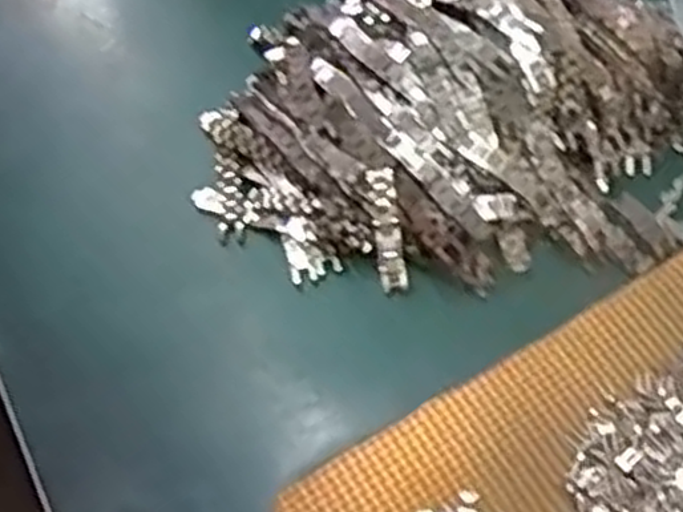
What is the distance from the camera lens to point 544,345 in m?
0.39

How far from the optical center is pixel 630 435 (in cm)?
35.7

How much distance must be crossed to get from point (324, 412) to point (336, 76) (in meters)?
0.15

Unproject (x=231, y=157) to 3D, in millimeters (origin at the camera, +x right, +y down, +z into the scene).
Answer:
(-49, -45, 453)

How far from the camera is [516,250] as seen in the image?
422 mm

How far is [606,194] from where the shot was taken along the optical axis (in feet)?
1.42

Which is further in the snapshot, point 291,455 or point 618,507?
point 291,455

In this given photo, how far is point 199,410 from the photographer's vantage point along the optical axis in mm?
398

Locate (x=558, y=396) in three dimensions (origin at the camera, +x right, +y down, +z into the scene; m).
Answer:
(0.085, 0.055, 0.376)

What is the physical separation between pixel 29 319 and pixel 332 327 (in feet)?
0.45

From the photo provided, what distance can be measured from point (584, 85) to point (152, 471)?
0.786ft

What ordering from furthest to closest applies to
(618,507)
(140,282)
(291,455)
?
(140,282)
(291,455)
(618,507)

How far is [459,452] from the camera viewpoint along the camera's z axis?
369 millimetres

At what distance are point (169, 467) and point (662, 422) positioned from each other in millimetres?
191

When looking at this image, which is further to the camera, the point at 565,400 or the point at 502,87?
the point at 502,87

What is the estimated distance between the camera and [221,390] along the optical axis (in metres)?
0.40

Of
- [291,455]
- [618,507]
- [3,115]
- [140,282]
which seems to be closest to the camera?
[618,507]

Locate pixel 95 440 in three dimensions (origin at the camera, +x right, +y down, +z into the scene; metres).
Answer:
(-0.097, 0.073, 0.398)

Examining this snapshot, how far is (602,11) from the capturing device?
0.44 meters

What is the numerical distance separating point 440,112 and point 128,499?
0.20 metres

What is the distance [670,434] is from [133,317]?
0.746ft

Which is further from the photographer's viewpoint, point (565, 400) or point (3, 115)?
point (3, 115)

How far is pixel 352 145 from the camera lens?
0.42 m
